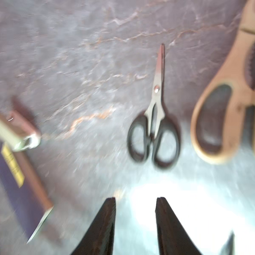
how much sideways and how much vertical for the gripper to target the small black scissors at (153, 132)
Right 2.1 cm, up 1.1 cm
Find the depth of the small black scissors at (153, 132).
15.8 cm
